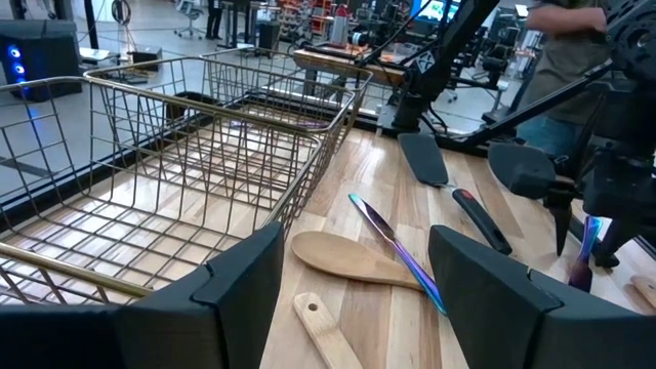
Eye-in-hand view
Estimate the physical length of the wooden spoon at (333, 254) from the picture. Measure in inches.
5.3 in

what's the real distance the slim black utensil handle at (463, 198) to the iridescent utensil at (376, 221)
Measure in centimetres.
14.9 cm

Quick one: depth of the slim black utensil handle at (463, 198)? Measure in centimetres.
48.1 cm

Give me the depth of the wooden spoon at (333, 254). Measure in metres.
0.358 m

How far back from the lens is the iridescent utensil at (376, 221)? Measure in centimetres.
42.5 cm

